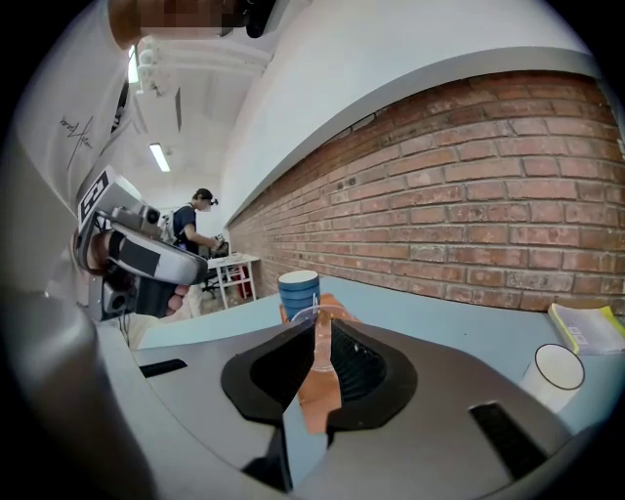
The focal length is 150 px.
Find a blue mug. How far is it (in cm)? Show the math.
Pixel: (297, 291)
Opposite edges: (280, 298), (319, 288)
Span in pixels = √((319 − 280)² + (298 − 288)²) = 40 px
Actual span ≈ 6.8 cm
Distance from the camera = focal length × actual span ÷ span in pixels = 150 × 6.8 ÷ 40 = 25.5 cm
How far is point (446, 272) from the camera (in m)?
0.36
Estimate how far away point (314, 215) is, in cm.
79.7
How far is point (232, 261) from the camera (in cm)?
160.2
